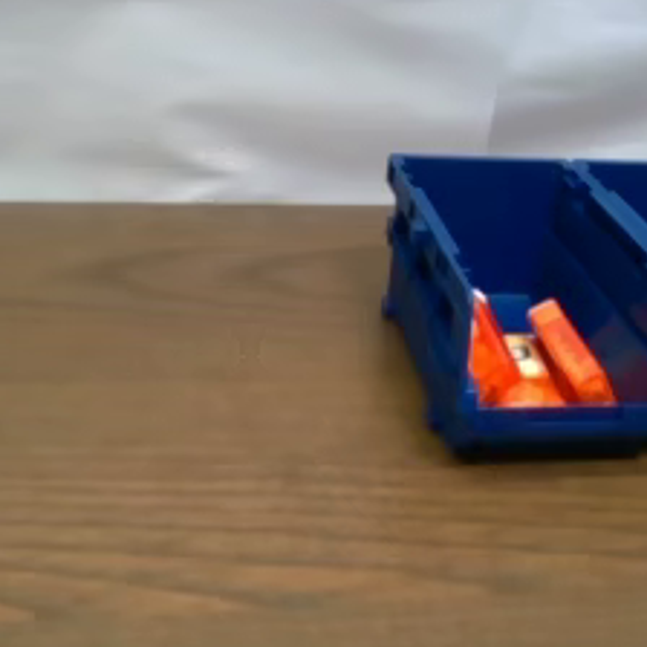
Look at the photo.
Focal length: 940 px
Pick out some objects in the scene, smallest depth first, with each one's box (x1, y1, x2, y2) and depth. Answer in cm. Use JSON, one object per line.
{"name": "orange snack package", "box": [529, 298, 615, 404], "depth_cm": 42.2}
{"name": "orange snack package", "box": [468, 292, 520, 404], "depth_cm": 42.2}

